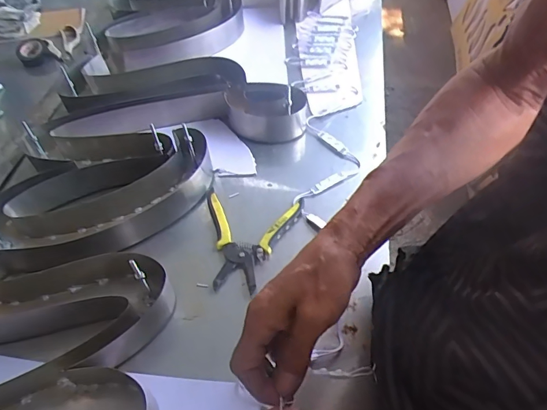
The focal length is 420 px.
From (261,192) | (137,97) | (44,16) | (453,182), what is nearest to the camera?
(453,182)

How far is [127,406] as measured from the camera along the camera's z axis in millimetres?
447

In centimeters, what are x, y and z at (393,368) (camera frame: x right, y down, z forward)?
(8.7, 11.8, 30.6)

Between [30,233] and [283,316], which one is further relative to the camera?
[30,233]

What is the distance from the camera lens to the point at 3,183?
65.6 centimetres

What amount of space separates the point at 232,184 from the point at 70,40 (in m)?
0.546

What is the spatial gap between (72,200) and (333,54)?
1.763 feet

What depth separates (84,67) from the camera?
2.493ft

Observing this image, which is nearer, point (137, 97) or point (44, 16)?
point (137, 97)

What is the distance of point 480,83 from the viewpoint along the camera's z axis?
371 mm

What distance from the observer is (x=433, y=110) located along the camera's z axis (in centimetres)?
37.8

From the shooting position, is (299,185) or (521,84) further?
(299,185)

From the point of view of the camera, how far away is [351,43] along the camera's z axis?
0.848 meters

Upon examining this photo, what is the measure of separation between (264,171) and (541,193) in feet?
1.451

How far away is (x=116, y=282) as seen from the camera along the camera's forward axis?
542 mm

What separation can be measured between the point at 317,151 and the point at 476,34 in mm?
1760

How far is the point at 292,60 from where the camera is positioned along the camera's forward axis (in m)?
0.809

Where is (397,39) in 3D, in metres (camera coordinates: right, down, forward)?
(0.680, -0.908, 2.320)

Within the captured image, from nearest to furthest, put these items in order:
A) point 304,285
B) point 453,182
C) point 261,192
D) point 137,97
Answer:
point 304,285 < point 453,182 < point 261,192 < point 137,97

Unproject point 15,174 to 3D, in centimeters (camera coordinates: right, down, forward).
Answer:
(-40.3, -4.7, 66.2)

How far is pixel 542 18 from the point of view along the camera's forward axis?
0.960 ft

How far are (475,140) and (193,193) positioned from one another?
37.1 cm

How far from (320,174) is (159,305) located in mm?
308
